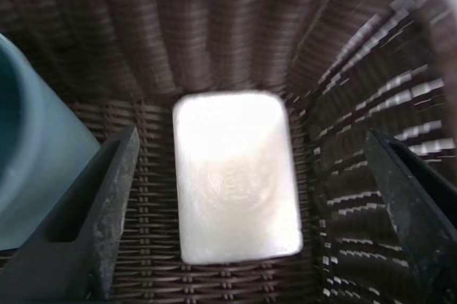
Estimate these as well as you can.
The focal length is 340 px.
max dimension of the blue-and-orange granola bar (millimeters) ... Not in frame
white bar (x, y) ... 235,178
